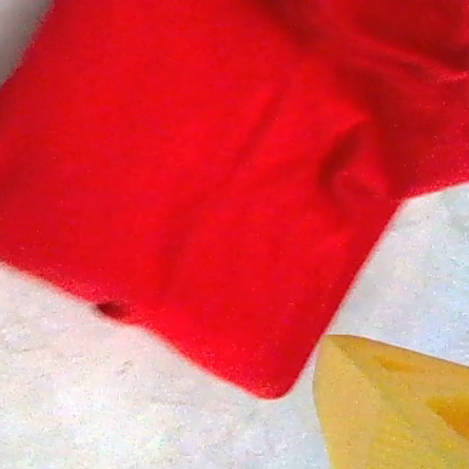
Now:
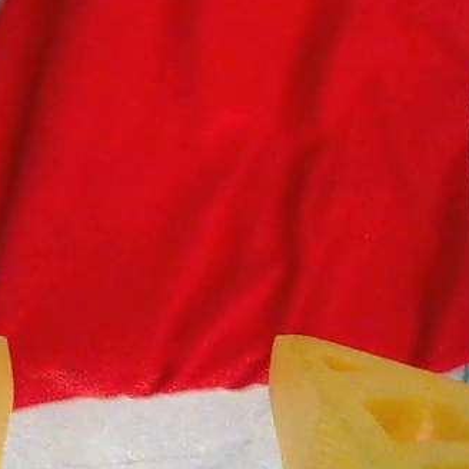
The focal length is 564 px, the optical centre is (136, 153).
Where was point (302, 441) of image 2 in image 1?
on the gripper
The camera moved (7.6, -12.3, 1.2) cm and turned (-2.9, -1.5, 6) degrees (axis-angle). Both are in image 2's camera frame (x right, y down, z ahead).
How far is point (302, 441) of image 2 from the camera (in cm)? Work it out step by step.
Match in image 1: it moves with the camera, so can't triangulate
Depth ≈ 7.8 cm
